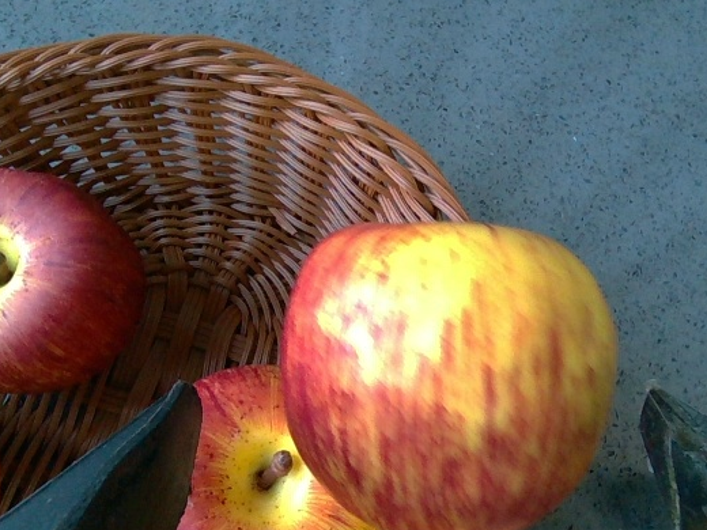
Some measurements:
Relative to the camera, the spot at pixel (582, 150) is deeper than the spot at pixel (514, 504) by 7.5 in.
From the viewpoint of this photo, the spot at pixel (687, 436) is 3.3 in away.
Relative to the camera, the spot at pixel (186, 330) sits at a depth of 8.3 in.
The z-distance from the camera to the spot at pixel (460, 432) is 3.5 in.
